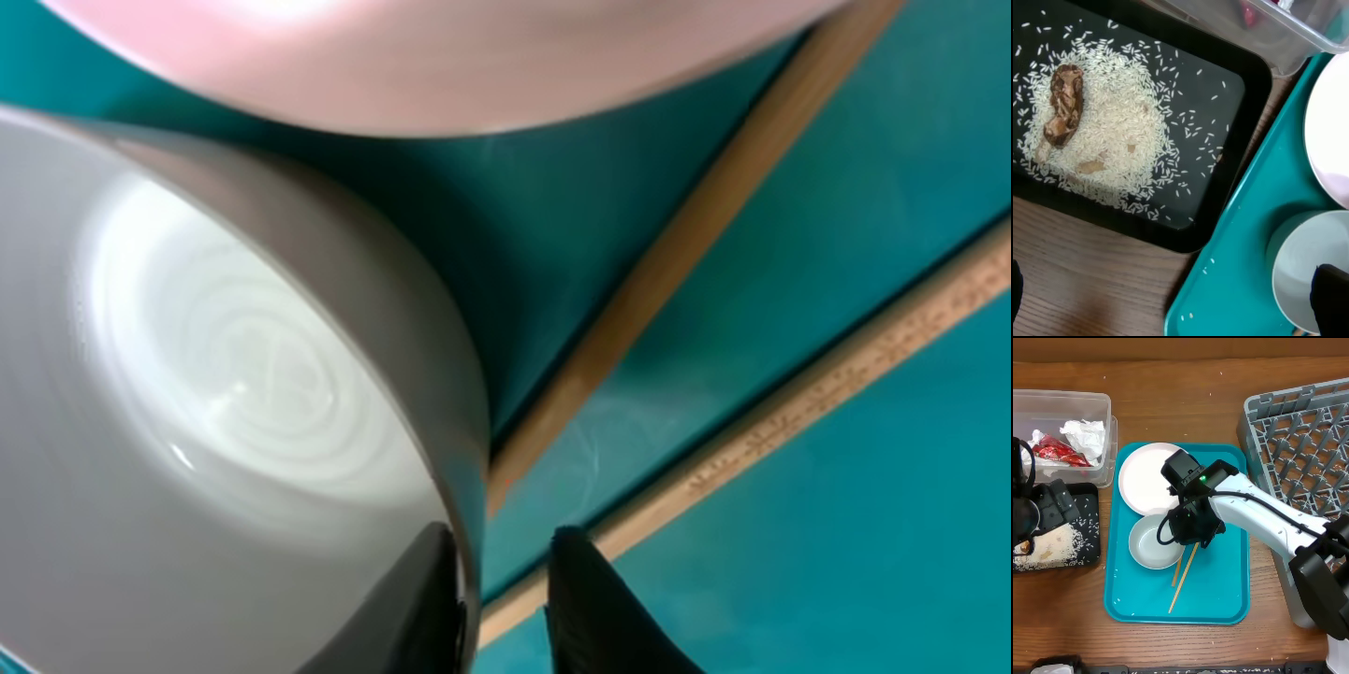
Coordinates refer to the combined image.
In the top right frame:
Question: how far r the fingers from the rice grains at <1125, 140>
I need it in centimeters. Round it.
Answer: 21 cm

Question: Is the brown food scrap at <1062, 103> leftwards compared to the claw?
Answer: yes

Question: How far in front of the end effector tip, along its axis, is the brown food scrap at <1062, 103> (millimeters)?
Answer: 188 mm

